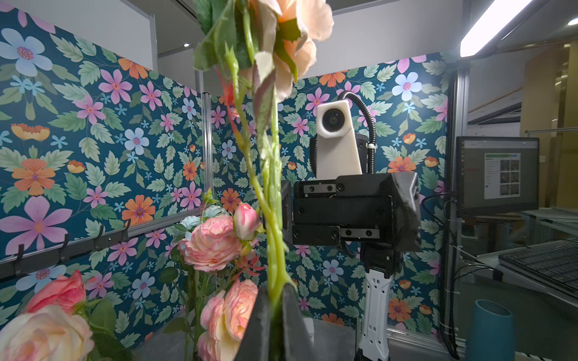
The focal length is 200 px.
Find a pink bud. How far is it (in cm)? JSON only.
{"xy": [250, 223], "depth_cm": 18.5}
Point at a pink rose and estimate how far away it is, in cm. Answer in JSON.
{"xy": [209, 247], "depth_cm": 20.2}
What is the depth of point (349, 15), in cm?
86.2
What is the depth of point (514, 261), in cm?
49.3
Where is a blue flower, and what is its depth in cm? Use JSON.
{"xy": [59, 142], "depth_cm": 53.1}
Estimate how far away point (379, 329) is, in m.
0.492
